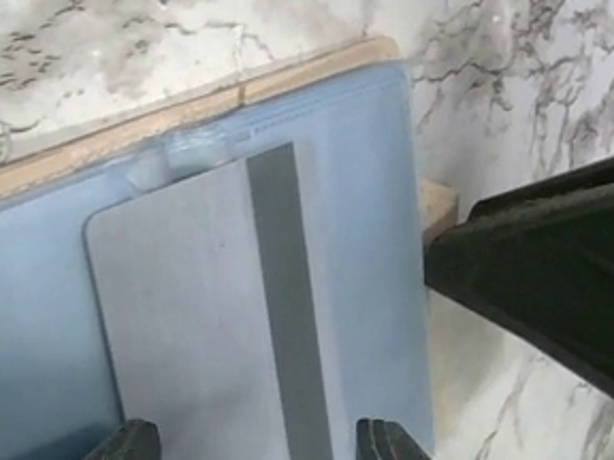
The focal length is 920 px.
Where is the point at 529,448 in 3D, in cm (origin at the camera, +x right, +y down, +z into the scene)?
(7.7, 7.6, 31.3)

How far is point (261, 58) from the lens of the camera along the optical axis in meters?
0.18

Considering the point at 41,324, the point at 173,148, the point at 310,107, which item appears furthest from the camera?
the point at 310,107

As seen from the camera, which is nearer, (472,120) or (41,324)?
(41,324)

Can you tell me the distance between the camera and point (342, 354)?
0.627ft

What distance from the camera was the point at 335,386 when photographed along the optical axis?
0.624ft

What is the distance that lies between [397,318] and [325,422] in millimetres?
33

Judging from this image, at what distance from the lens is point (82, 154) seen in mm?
146

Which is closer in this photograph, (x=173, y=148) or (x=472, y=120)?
(x=173, y=148)

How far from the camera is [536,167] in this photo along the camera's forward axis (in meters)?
0.29

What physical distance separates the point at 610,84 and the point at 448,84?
0.412ft

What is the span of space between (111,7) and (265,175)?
40 millimetres

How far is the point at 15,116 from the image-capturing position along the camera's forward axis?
0.14 metres

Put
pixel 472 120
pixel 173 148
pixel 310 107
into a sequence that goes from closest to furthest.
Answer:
pixel 173 148, pixel 310 107, pixel 472 120

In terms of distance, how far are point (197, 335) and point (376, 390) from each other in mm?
58

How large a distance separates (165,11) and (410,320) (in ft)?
0.30

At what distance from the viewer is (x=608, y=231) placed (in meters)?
0.19

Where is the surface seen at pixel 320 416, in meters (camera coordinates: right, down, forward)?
(0.003, 0.038, 0.186)

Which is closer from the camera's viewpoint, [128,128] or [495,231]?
[128,128]

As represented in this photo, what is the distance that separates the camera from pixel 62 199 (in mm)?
138

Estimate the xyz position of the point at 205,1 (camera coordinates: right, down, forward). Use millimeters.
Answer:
(-18, -40, 168)

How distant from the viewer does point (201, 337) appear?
16.0 centimetres

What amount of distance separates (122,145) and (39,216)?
0.02 m
